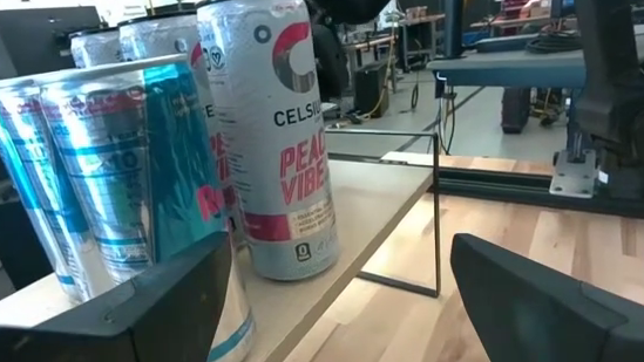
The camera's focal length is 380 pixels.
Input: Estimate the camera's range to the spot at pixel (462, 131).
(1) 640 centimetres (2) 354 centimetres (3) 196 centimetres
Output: 2
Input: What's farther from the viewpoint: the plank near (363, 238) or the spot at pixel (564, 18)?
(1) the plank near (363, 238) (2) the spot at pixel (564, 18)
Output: 2
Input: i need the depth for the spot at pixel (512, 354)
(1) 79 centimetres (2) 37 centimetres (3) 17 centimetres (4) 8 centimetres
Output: 4
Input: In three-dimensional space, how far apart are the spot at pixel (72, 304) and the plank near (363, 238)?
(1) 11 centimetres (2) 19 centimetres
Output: 2
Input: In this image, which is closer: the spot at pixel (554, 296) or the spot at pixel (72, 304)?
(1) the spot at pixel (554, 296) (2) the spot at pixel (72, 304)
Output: 1
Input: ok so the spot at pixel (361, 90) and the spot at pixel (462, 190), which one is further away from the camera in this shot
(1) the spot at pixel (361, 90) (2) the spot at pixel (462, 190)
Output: 1
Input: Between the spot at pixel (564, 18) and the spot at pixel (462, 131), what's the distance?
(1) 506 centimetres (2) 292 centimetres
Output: 2
